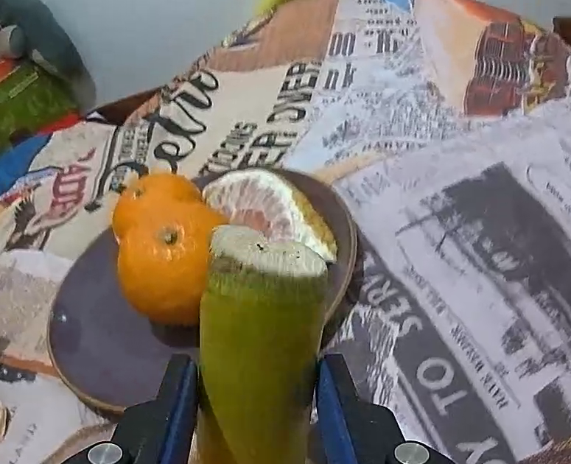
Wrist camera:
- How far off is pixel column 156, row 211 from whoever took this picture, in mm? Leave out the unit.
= 239
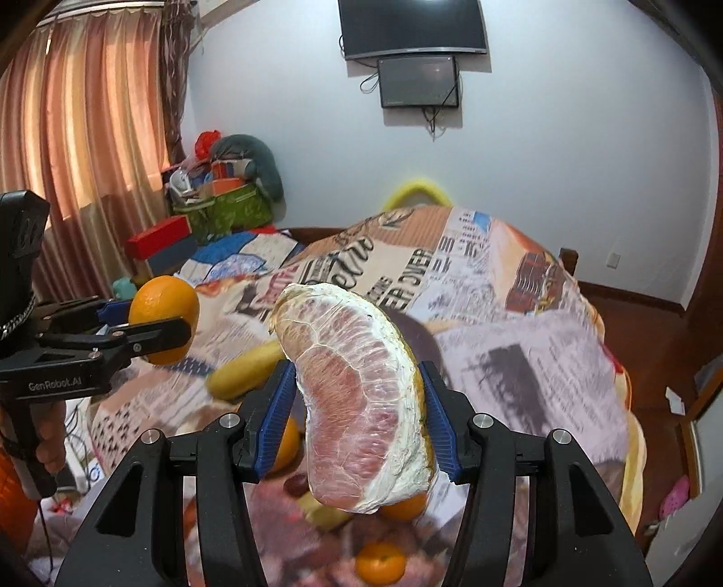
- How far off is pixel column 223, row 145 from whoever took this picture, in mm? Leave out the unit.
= 1473
